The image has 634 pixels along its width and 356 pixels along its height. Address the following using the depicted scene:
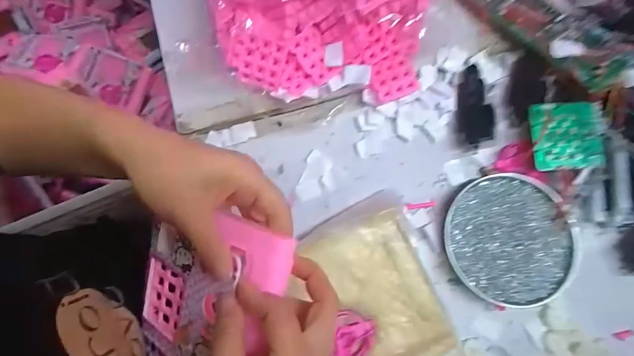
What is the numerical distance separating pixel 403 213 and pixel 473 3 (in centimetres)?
28.4

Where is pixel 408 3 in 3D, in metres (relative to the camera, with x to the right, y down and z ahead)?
(0.093, -0.178, 0.352)

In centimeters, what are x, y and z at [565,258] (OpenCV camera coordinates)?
(26.3, 8.6, 36.5)

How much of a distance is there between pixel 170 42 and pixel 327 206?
0.279 m

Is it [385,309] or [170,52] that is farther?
[170,52]

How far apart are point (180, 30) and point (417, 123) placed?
314 millimetres

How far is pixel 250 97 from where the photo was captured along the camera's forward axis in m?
0.404

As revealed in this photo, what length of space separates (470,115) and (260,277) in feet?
1.004

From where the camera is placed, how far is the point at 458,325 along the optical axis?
369 mm

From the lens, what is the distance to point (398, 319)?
1.130ft

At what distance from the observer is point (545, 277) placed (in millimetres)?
356

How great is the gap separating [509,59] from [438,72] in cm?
9.6

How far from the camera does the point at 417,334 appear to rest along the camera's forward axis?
338 mm

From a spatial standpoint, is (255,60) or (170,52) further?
(170,52)

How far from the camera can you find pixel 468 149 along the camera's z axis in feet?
1.341

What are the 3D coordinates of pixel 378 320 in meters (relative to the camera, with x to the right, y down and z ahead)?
(0.061, 0.143, 0.346)

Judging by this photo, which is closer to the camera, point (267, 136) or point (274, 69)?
point (274, 69)

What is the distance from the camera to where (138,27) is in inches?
35.72

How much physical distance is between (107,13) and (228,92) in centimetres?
79.4

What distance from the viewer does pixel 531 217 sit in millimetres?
371

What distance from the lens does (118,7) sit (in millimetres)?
950
